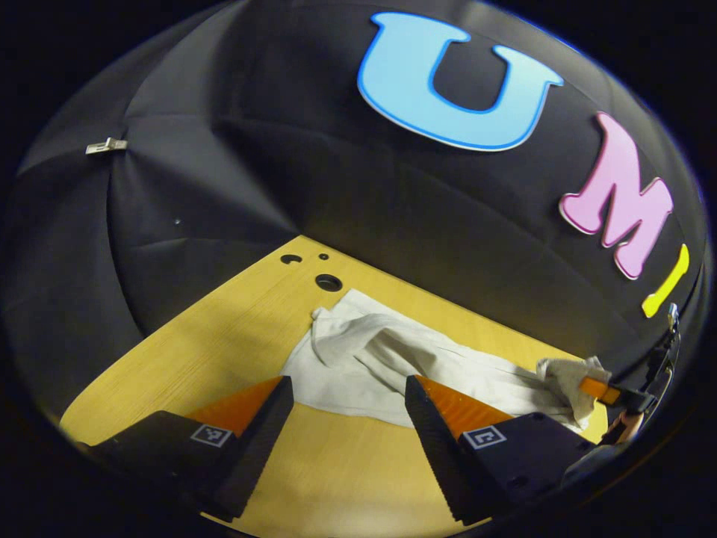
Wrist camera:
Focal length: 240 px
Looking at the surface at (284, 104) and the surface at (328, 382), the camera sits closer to the surface at (328, 382).
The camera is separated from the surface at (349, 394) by twenty-six centimetres.
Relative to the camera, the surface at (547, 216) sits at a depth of thirty-one centimetres.
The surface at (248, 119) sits thirty-five centimetres from the camera.
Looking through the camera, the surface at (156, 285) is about forty-four centimetres away.
